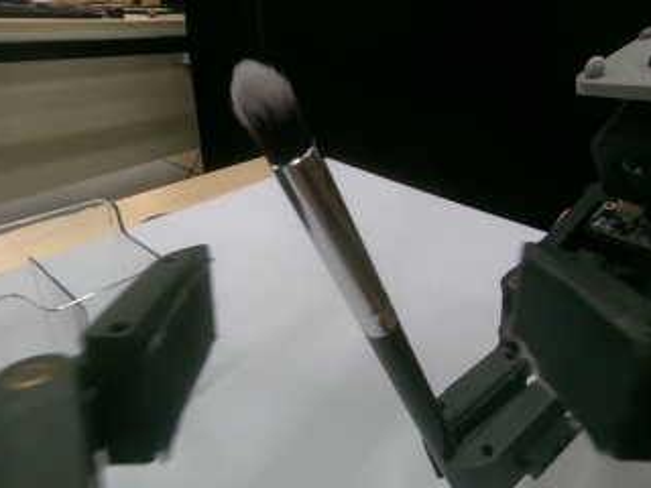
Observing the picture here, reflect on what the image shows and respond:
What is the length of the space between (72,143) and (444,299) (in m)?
1.457

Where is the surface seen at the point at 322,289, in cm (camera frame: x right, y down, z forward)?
(-0.2, 3.7, 35.4)

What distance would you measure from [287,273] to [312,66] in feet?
3.365

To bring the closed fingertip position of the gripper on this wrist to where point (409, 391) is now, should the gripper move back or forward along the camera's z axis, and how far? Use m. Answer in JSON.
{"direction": "back", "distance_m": 0.020}

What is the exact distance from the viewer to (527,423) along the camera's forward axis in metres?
0.117

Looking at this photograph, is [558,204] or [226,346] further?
[558,204]

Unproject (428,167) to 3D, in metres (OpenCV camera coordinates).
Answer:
(0.257, -0.191, 1.108)

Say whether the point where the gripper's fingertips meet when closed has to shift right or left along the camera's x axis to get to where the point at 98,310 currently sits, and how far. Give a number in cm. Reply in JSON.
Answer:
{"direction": "left", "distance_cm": 11.1}

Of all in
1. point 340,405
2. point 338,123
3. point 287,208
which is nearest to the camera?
point 340,405

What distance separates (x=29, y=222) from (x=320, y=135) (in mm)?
1164

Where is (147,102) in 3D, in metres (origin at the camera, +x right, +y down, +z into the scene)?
(-0.645, -0.513, 1.590)

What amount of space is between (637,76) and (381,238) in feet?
1.012

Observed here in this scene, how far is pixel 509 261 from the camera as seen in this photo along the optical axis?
1.353 feet

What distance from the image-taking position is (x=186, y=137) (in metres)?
1.783

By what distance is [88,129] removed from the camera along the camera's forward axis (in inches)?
56.95

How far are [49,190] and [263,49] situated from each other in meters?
0.820

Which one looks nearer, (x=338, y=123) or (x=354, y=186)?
(x=354, y=186)

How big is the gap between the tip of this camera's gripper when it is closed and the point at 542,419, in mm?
64

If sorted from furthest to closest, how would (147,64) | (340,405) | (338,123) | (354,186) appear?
(147,64) → (338,123) → (354,186) → (340,405)

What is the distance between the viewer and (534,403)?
12.1cm

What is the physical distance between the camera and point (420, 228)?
1.495 feet

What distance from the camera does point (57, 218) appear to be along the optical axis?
0.741 ft

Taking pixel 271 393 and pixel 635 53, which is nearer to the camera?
pixel 635 53

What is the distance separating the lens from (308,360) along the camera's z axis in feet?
0.940

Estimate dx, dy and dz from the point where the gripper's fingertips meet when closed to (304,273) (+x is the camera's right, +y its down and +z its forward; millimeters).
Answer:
(-27, 17, 257)

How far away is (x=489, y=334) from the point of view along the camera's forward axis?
323mm

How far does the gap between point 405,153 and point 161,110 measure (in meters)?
1.002
